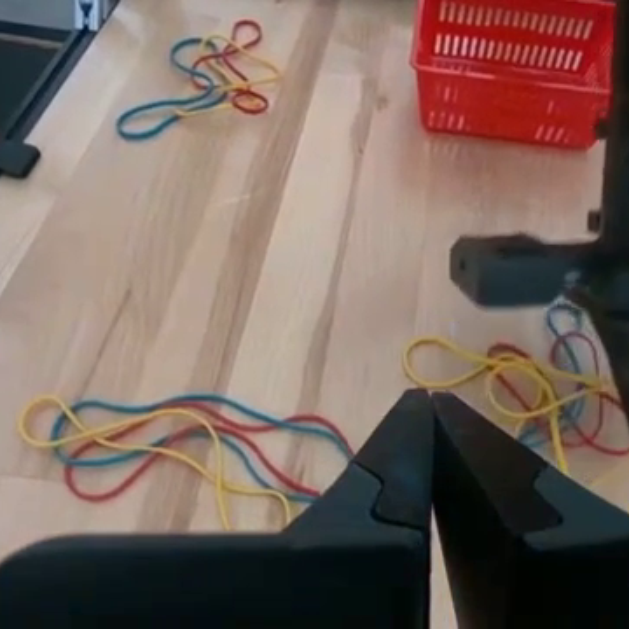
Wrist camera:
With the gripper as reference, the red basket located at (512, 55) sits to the right.
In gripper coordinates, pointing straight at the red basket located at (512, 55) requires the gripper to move up.
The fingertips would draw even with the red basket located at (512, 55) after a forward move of 0.403 metres.
